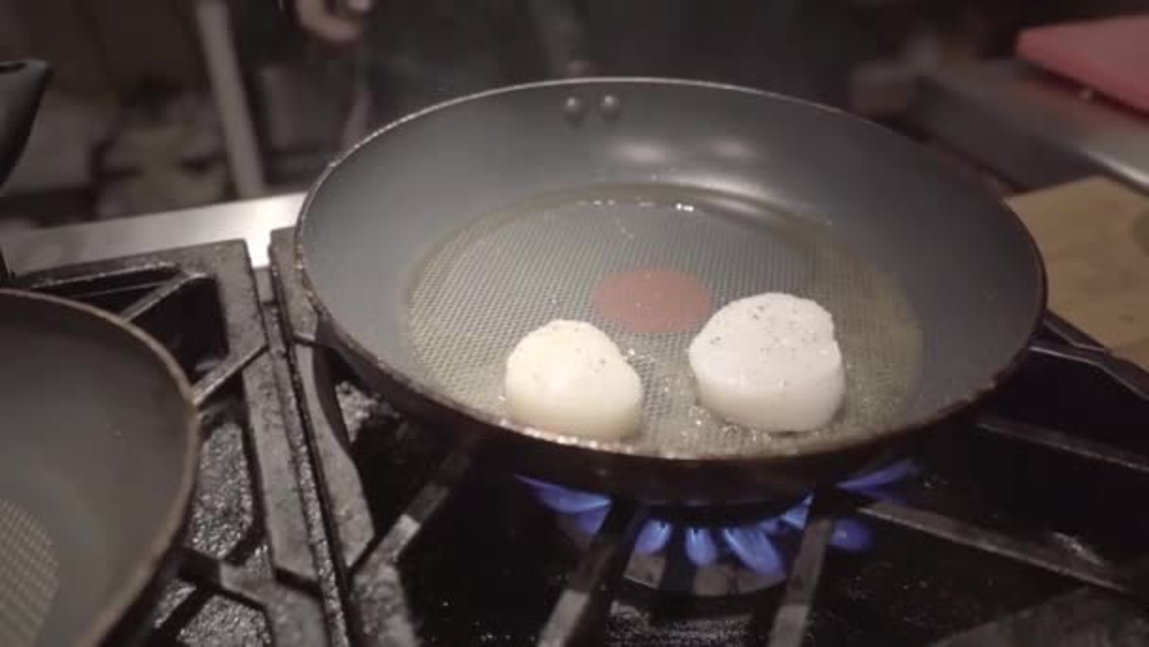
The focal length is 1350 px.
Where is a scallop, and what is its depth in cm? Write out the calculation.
Pixel: (770, 364)
Opposite edges: (690, 345), (843, 383)
Span in the image = sqrt((843 - 690)^2 + (383 - 345)^2) = 158 px
True span: about 5.7 cm
Distance = focal length * true span / span in the image = 1350 * 5.7 / 158 = 48.7 cm
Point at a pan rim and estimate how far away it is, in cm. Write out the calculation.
Pixel: (617, 445)
Opposite edges: (293, 246), (1030, 337)
Span in the image = sqrt((1030 - 293)^2 + (337 - 246)^2) = 743 px
True span: about 22.9 cm
Distance = focal length * true span / span in the image = 1350 * 22.9 / 743 = 41.6 cm
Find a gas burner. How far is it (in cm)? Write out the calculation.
Pixel: (717, 543)
Opposite edges: (577, 543), (872, 532)
Span in the image = sqrt((872 - 577)^2 + (543 - 532)^2) = 295 px
True span: about 10.6 cm
Distance = focal length * true span / span in the image = 1350 * 10.6 / 295 = 48.5 cm
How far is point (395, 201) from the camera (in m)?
0.57
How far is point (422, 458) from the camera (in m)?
0.52
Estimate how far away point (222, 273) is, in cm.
54.5
